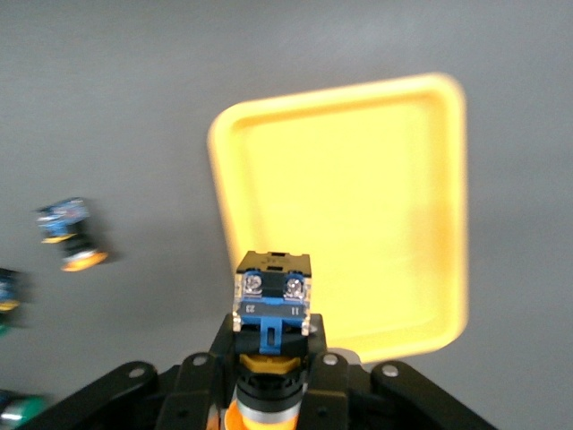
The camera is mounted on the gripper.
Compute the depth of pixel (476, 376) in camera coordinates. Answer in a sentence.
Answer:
The camera is separated from pixel (476, 376) by 503 mm.
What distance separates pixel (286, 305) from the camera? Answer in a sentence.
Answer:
Seen from the camera, pixel (286, 305) lies at a depth of 132 mm.
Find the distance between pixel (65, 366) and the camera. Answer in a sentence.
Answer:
Seen from the camera, pixel (65, 366) lies at a depth of 450 mm.
